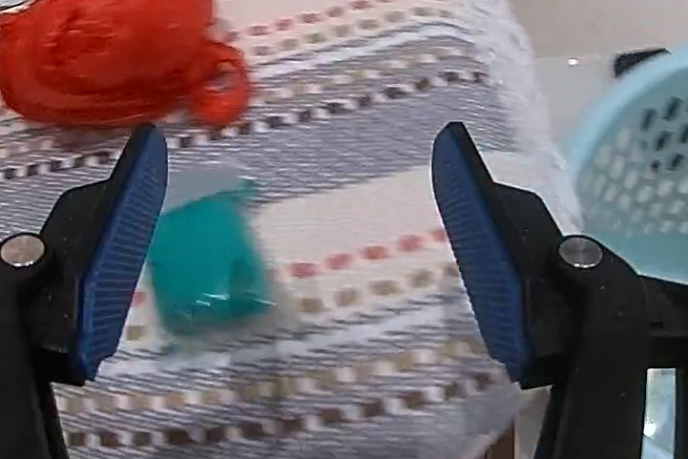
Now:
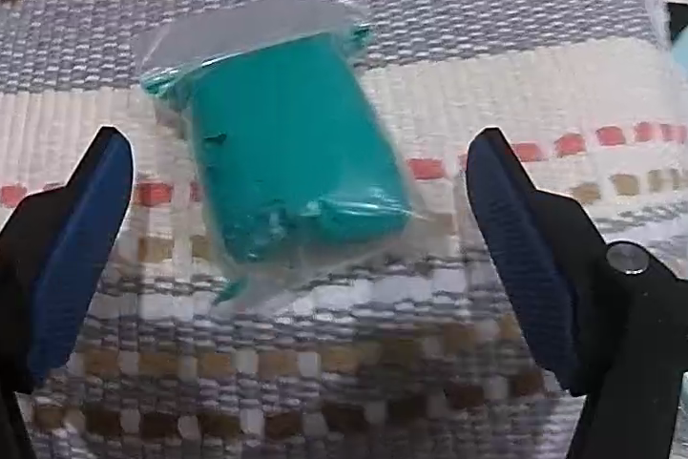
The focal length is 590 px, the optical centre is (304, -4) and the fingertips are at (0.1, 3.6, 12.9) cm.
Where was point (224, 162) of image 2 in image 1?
[160, 276]
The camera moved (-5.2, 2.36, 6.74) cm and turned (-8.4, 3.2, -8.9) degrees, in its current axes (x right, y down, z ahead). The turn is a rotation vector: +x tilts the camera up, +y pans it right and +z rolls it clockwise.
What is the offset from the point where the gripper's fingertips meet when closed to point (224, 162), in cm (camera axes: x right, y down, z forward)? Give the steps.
Match in image 1: (160, 276)
Lens distortion: too large to triangulate
Depth ≈ 11.3 cm
Right of the camera = (x - centre x) * depth / focal length = (224 - 304) * 11.3 / 590 = -1.5 cm
Down from the camera = (y - centre y) * depth / focal length = (162 - (-4)) * 11.3 / 590 = 3.2 cm
From the fingertips = (right, down, depth) - fingertips = (-1.5, 3.2, 11.3) - (0.1, 3.6, 12.9) = (-1.6, -0.4, -1.6) cm
Is that point where the fingertips would close? yes
